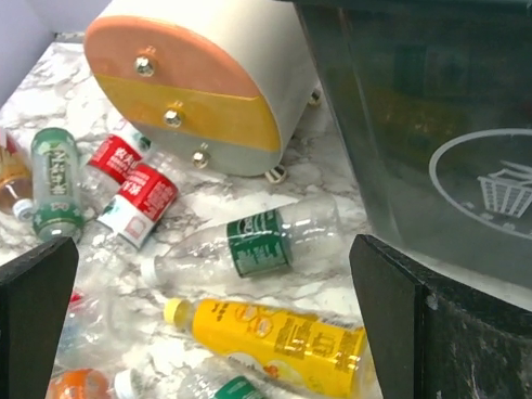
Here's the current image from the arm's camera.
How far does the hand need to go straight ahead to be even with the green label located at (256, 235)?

187mm.

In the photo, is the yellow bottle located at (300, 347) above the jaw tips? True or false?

False.

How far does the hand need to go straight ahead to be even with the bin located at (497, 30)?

95mm.

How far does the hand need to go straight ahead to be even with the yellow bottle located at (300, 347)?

68mm.

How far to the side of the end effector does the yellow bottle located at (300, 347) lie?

From here, 66mm right.

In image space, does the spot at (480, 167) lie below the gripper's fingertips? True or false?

False.

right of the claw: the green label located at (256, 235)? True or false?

true

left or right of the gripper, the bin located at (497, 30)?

Right, that's it.

